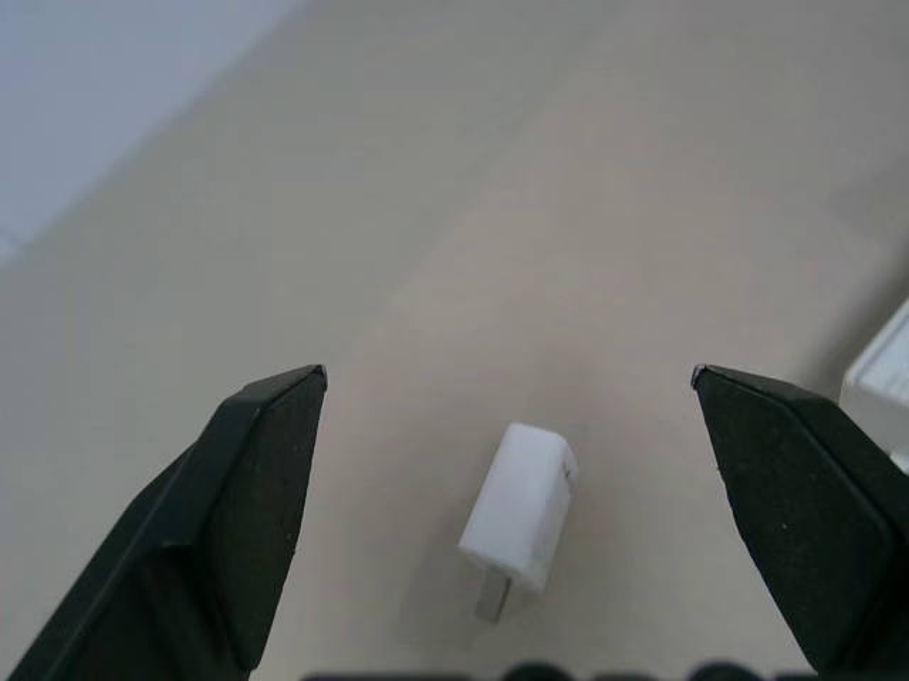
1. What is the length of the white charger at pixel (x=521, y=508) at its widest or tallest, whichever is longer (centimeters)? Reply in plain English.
The length of the white charger at pixel (x=521, y=508) is about 6.8 cm.
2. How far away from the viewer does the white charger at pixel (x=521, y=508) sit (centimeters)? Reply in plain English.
Relative to the camera, the white charger at pixel (x=521, y=508) sits at a depth of 17.3 cm.
